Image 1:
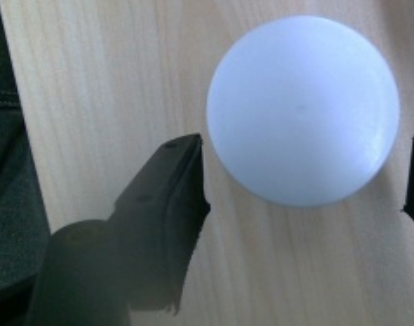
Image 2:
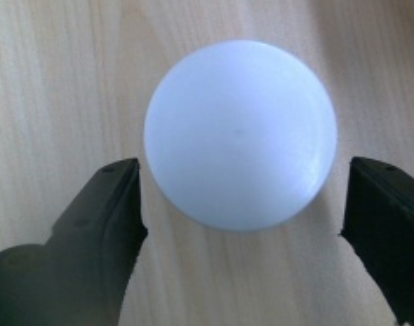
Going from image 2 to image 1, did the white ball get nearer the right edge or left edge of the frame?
Right edge

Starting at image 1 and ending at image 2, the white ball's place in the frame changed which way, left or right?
Left

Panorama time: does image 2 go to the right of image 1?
Yes

